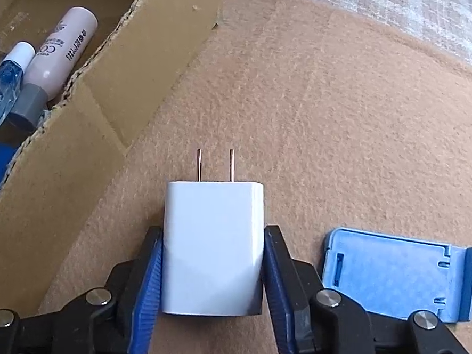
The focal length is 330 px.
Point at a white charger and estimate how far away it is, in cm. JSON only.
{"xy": [214, 249], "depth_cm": 10.6}
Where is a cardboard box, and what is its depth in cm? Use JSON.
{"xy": [83, 121], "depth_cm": 9.8}
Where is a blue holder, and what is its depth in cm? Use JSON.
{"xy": [398, 273], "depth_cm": 11.5}
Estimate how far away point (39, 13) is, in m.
0.188
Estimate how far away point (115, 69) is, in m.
0.102
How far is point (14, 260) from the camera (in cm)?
8.9
